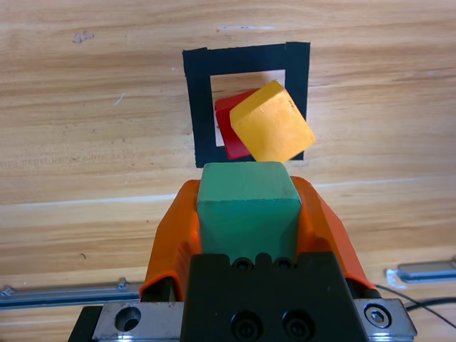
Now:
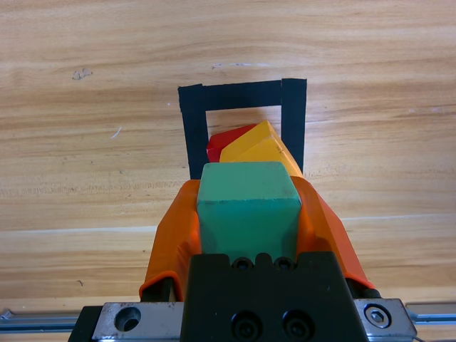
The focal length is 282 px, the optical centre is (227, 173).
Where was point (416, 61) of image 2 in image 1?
[415, 24]
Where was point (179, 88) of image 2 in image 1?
[184, 52]
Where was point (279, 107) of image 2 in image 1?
[283, 71]
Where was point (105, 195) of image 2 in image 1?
[108, 165]
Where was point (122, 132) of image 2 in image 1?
[126, 99]
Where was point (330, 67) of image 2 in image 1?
[333, 30]
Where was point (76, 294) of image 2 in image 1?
[79, 268]
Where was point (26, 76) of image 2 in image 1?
[23, 39]
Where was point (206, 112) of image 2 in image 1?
[211, 77]
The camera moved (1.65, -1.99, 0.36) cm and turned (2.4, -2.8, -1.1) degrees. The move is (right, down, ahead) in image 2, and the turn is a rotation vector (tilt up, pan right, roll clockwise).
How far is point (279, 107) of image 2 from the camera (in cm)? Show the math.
Same point in image 1: (283, 71)
Lens distortion: small
Corrected for the turn = (283, 71) rotated by (-2.4, 2.8, 1.1) degrees = (298, 84)
Parallax in y = 84 - 107 = -23 px
Pixels from centre = 84 - 173 = -89 px
Depth = (focal length * move down - pixels from centre * move ahead) / parallax = (282 * (-1.99) - (-89) * 0.36) / (-23) = (-561.18 - (-32.04)) / (-23) = -529.14 / (-23) = 23.0 cm
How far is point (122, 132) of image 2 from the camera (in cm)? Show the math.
Same point in image 1: (126, 99)
Lens distortion: small
Corrected for the turn = (126, 99) rotated by (-2.4, 2.8, 1.1) degrees = (143, 111)
Parallax in x = 143 - 122 = 21 px
Pixels from centre = 143 - 227 = -84 px
Depth = (focal length * move right - pixels from centre * move ahead) / parallax = (282 * 1.65 - (-84) * 0.36) / 21 = (465.3 - (-30.24)) / 21 = 495.54 / 21 = 23.6 cm
